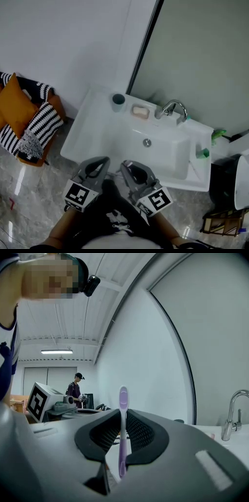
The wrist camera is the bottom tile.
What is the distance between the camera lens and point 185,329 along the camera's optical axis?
0.467 metres

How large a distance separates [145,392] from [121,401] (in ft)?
2.270

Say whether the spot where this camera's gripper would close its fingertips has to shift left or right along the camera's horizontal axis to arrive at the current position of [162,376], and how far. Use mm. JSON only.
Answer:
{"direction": "right", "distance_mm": 318}

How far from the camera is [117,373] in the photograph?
55.22 inches

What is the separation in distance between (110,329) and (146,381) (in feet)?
6.203

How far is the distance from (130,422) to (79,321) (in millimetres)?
2371

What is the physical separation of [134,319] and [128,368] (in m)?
0.700

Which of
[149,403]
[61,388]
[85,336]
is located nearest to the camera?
[149,403]

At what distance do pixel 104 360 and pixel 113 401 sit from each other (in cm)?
132.7

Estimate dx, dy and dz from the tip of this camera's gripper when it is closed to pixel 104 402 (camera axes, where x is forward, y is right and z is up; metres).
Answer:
(2.397, -0.695, -0.847)

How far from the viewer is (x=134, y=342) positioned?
88.7 cm

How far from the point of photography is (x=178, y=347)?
49.5cm

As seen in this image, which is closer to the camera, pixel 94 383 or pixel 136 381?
pixel 136 381

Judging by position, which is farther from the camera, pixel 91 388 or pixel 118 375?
pixel 91 388

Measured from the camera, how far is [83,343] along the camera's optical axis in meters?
2.203

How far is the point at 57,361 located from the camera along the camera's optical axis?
10.580 ft

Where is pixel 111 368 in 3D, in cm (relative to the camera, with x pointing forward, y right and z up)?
(166.7, -28.7, 21.9)

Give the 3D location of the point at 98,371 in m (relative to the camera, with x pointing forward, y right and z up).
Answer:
(3.595, -1.347, 0.281)

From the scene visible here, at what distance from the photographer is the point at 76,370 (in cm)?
372.9

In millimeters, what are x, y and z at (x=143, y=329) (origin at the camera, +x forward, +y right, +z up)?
(720, 216, 532)

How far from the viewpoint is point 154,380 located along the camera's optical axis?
0.642m

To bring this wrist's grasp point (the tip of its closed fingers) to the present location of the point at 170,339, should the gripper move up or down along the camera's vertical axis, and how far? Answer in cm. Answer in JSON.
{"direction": "up", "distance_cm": 33.7}

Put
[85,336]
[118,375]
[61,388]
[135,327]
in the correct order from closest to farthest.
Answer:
[135,327] → [118,375] → [85,336] → [61,388]

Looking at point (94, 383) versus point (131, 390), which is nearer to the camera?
point (131, 390)

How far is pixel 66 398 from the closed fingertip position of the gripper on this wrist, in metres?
0.134

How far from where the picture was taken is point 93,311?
1.269 metres

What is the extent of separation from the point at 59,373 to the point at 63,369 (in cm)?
33.4
